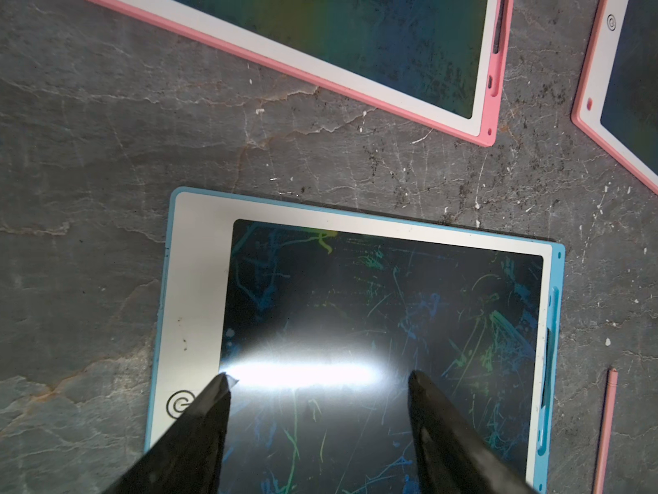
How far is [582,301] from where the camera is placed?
246 millimetres

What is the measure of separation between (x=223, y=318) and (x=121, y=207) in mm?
68

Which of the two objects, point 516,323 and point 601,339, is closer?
point 516,323

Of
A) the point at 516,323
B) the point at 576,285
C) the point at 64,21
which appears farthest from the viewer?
the point at 576,285

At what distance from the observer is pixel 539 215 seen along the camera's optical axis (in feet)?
0.737

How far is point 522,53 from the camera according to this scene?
21.4 centimetres

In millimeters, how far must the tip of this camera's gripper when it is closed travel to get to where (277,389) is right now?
63

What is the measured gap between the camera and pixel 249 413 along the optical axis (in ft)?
0.474

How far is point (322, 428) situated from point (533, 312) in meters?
0.178

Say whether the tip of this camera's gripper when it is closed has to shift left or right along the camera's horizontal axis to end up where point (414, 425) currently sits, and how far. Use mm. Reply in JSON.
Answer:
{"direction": "right", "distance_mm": 32}

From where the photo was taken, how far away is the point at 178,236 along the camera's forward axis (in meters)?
0.128

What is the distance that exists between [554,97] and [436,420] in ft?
0.877

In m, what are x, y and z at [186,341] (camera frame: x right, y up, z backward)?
(-0.069, -0.043, -0.132)

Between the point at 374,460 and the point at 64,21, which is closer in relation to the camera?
the point at 64,21

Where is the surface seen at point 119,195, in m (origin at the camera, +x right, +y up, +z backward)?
(-0.097, 0.022, -0.123)

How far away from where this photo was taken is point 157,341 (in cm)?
12.9

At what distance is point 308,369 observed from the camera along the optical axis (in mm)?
155

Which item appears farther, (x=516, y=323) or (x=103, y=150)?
(x=516, y=323)

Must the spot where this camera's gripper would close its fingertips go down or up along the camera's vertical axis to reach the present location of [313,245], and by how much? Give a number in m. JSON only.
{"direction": "up", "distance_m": 0.049}

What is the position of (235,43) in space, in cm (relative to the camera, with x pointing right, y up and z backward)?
(-4.7, 9.7, -13.6)

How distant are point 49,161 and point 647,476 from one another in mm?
524

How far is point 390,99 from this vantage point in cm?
16.9

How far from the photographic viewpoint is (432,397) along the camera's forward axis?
0.085 m

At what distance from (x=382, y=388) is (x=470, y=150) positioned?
162 millimetres

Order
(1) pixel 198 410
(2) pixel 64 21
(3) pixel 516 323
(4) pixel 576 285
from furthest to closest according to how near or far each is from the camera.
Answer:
(4) pixel 576 285 → (3) pixel 516 323 → (2) pixel 64 21 → (1) pixel 198 410

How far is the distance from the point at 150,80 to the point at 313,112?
81 mm

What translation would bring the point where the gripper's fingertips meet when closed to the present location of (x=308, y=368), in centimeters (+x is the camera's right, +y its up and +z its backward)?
(-0.8, -1.5, -5.9)
